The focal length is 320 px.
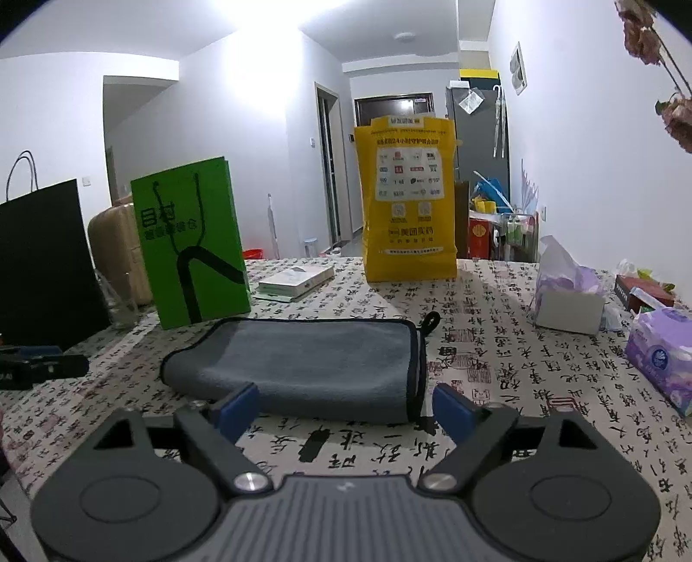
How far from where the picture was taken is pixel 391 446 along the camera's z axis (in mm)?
256

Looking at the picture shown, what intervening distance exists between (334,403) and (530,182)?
224.8cm

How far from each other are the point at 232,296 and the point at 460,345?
37.6cm

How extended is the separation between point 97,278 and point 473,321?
69.8 cm

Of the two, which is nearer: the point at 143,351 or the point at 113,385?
the point at 113,385

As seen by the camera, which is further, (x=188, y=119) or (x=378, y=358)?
(x=188, y=119)

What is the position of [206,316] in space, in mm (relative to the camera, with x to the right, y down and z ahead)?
(-251, 9, 528)

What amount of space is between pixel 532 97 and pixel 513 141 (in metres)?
0.887

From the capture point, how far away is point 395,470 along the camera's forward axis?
0.230 metres

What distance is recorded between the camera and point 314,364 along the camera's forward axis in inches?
13.97

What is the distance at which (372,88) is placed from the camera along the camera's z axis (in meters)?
4.031

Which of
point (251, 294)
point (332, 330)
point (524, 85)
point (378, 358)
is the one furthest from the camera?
point (524, 85)

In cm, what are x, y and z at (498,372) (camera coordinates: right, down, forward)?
(16.6, 6.9, 32.8)

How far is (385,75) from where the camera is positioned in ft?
12.658

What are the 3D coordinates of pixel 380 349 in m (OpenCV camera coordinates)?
(0.037, 0.045, 0.369)

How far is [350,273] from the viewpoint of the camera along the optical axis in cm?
69.5

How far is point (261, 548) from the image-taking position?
38 millimetres

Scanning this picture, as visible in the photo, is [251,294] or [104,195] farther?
[104,195]

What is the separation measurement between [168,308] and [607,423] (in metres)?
0.644

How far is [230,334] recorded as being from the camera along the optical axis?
1.466 ft

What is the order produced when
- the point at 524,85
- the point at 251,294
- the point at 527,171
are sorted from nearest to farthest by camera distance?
the point at 251,294
the point at 524,85
the point at 527,171

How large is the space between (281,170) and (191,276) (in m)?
2.643

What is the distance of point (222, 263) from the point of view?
505 millimetres
